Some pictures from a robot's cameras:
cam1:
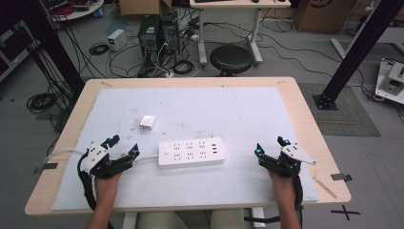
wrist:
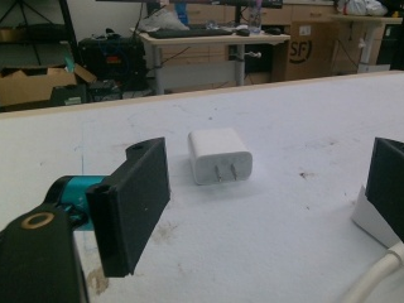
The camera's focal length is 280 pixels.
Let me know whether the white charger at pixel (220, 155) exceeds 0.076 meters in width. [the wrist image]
No.
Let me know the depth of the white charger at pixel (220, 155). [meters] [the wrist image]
0.213
